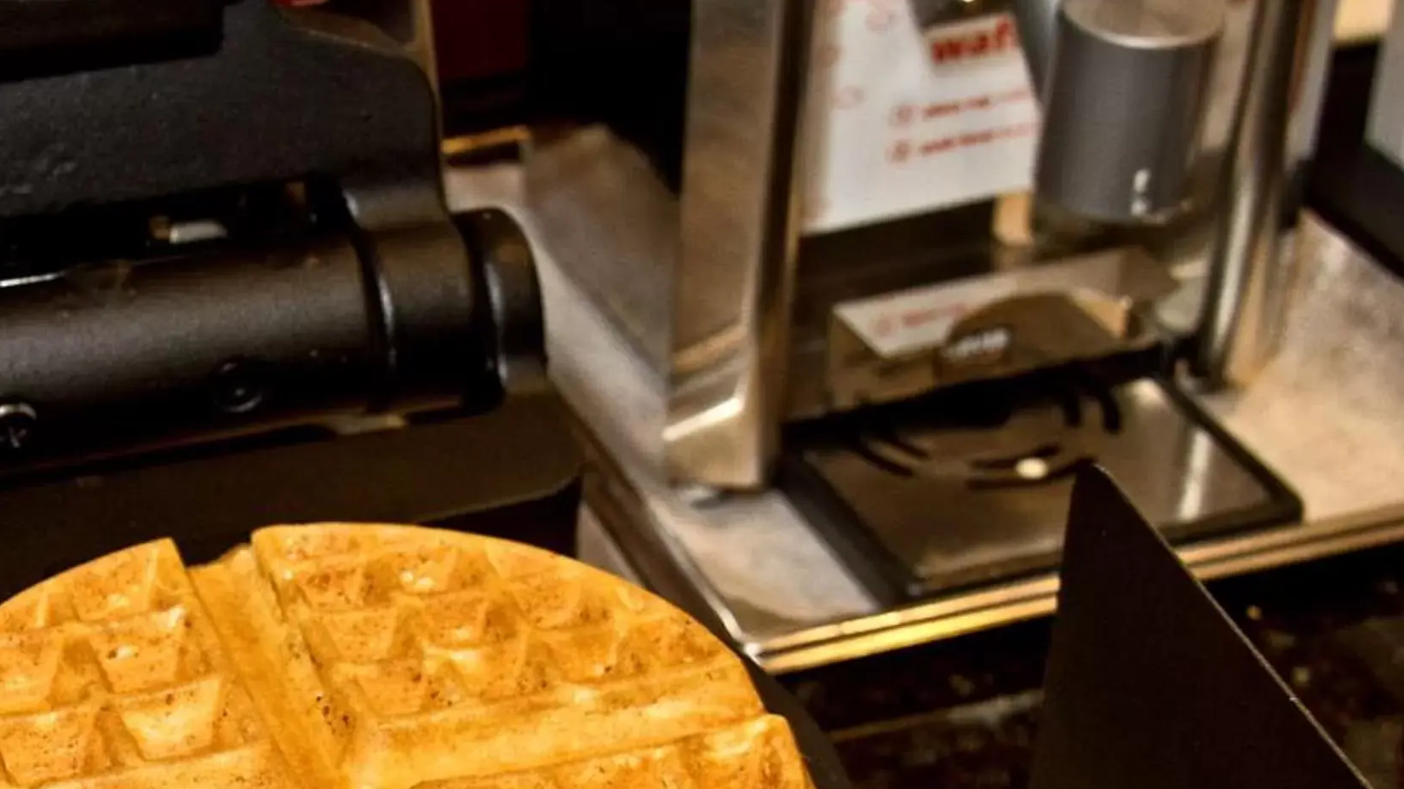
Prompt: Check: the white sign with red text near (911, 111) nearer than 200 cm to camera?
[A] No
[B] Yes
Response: B

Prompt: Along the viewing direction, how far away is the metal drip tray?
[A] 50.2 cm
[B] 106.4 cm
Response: B

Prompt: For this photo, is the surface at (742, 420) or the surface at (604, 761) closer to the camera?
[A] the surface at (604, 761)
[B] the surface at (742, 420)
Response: A

